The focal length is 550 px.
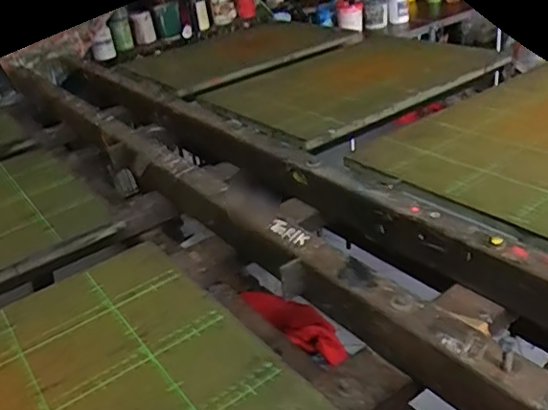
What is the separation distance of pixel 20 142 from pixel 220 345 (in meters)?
0.836

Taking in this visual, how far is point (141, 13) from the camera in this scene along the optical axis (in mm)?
2229

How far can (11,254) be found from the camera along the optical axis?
85.7 centimetres

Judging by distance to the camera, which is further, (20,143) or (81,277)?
(20,143)

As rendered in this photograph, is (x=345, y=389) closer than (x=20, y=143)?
Yes

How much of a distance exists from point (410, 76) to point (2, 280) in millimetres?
908

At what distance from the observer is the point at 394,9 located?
243.0cm

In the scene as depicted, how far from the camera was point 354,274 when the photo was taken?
53.7 cm

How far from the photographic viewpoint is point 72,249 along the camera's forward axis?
0.754 metres

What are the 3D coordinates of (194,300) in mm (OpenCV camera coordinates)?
(-85, 103, 592)

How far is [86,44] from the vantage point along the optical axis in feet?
6.283

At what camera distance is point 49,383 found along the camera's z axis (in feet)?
1.724

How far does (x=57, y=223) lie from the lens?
877mm

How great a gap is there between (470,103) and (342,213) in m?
0.411

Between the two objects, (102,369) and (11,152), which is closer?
(102,369)

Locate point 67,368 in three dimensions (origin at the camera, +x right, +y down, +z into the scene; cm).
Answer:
(-20.2, 16.0, 53.6)

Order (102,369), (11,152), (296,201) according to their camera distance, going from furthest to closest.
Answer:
(11,152)
(296,201)
(102,369)

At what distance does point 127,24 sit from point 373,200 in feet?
5.920

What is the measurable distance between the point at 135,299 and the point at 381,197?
1.014 ft

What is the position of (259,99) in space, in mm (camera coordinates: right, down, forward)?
(-30, -217, 1125)

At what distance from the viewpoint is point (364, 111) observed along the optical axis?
1061mm

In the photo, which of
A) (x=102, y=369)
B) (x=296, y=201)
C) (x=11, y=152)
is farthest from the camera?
(x=11, y=152)

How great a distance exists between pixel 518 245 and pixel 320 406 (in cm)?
26.0
